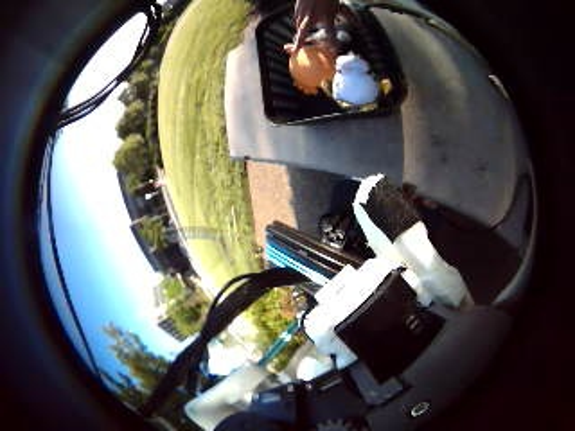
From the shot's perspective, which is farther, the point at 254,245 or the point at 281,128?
the point at 254,245

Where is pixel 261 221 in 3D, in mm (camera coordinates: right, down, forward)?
(-331, 128, 1758)

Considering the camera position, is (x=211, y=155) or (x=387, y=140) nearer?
(x=387, y=140)

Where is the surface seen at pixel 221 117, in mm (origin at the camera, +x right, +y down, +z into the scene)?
(-842, -1223, 1448)

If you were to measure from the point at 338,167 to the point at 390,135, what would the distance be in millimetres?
170

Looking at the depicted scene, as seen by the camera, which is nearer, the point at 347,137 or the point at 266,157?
the point at 347,137

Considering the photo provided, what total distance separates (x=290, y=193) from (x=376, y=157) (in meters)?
0.988

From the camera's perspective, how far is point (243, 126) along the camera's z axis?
534 mm

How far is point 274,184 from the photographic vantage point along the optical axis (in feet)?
4.448

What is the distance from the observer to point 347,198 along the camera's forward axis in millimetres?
575

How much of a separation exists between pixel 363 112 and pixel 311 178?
892mm

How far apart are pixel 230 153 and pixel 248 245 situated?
180.3cm

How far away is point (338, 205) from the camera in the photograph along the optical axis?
0.619 meters

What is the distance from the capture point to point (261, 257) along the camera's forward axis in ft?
6.968

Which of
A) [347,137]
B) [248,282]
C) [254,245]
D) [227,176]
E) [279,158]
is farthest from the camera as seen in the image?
[254,245]

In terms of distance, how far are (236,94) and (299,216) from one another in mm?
1075

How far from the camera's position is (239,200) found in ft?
5.966

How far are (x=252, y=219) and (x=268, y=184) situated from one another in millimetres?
691

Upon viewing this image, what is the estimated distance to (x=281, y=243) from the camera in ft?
1.225

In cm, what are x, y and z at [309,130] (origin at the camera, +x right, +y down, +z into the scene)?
(7.0, -24.9, 37.7)

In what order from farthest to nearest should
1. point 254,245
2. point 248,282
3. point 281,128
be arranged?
point 254,245
point 281,128
point 248,282

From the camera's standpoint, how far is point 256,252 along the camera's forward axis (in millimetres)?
2156

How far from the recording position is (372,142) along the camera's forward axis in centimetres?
28.9
